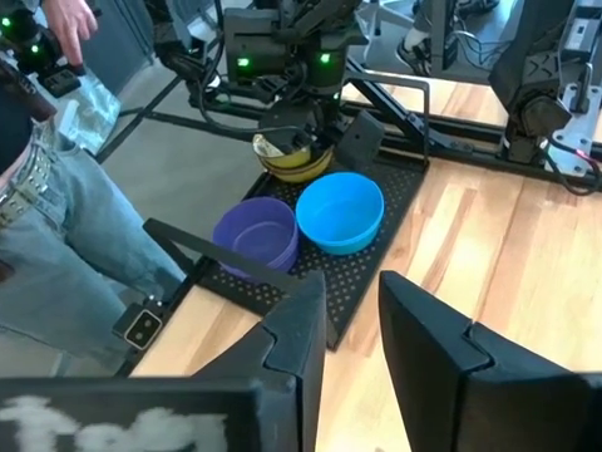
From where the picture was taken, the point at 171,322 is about 57.3cm away.
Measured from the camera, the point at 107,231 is 94.6cm away.
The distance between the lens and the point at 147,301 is 54.2cm.
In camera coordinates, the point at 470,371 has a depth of 5.9cm.
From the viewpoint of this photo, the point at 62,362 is 152.0cm away.
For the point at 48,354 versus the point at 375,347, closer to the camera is the point at 375,347.
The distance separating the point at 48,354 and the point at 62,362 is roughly 14.4cm.
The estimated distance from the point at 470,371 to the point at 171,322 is 56.4cm.
